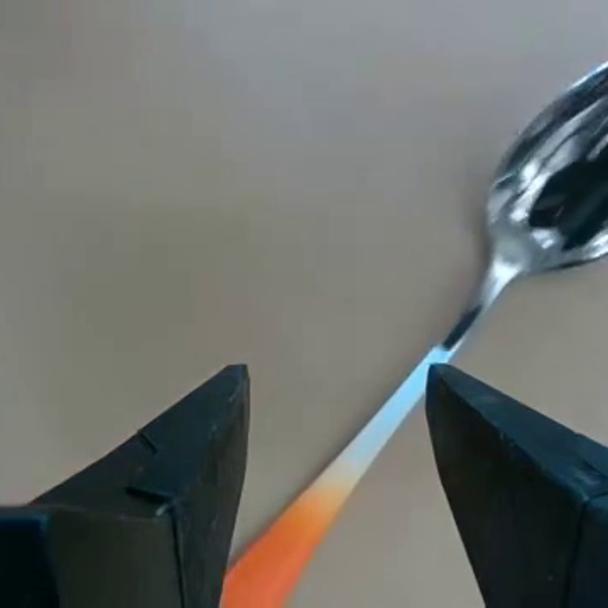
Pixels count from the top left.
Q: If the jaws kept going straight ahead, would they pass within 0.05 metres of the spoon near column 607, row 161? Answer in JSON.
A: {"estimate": false}
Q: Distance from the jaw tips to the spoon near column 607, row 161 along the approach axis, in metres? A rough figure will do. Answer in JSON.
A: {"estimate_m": 0.03}
